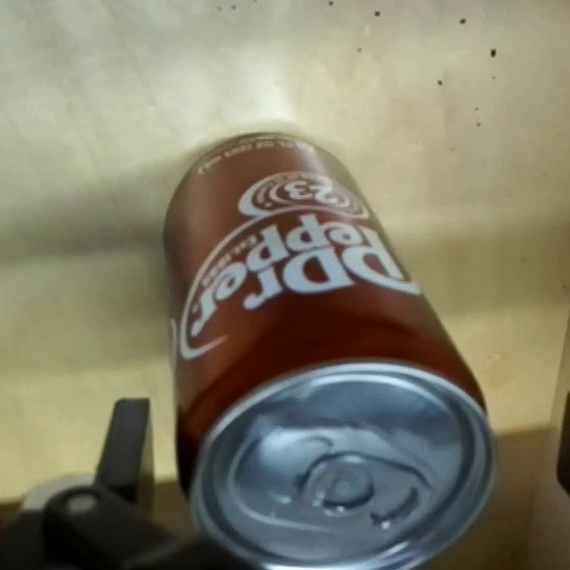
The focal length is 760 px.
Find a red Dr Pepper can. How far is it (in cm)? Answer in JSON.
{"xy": [335, 440], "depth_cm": 13.1}
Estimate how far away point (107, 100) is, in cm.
19.2
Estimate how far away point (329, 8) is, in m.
0.184
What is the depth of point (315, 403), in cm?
12.6
